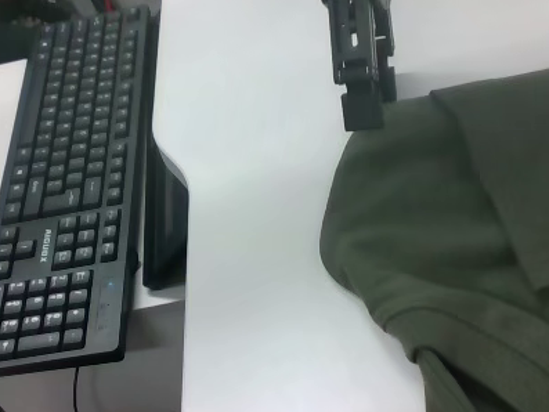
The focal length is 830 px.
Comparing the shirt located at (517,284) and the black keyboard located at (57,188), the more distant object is the black keyboard.
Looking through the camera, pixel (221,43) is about 54.0 centimeters away.
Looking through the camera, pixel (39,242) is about 69.7 centimeters away.
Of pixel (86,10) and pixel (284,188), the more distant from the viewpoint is pixel (86,10).
